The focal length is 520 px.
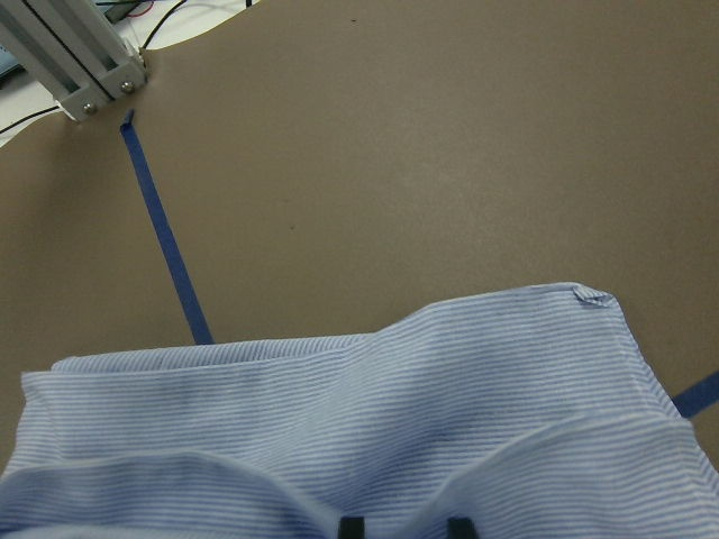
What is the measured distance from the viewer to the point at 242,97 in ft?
1.224

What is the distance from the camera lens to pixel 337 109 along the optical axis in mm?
345

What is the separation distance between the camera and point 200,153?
358 millimetres

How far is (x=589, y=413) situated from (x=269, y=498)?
0.480 ft

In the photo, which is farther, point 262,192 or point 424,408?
point 262,192

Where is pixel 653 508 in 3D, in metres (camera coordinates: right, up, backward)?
(0.117, -0.096, -0.207)

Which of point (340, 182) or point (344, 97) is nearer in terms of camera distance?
point (340, 182)

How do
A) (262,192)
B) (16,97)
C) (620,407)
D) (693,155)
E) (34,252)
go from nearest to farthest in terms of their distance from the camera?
1. (620,407)
2. (693,155)
3. (262,192)
4. (34,252)
5. (16,97)

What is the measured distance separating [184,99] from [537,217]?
0.884ft

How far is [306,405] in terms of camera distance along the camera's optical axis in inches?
9.93

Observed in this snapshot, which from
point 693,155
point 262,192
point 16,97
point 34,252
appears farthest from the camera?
point 16,97

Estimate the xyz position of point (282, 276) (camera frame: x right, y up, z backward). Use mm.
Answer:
(-45, -5, -297)

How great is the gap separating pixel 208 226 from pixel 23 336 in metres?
0.134

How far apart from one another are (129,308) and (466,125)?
231 millimetres

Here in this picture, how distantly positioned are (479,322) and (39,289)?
0.280 metres

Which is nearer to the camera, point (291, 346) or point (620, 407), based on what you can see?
point (620, 407)

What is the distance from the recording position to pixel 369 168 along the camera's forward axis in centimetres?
31.7

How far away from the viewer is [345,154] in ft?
1.070

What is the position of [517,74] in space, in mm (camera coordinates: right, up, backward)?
(97, 120, -321)

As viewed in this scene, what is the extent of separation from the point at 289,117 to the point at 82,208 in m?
0.158

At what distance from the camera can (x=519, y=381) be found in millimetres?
240

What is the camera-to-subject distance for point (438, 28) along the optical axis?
356mm

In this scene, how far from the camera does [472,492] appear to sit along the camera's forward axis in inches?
8.78
